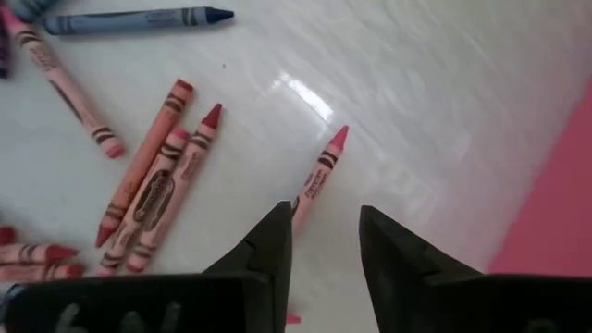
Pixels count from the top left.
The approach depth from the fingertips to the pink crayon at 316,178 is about 2.9 cm.
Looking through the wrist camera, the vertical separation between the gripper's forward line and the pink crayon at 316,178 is 0.3 cm up.
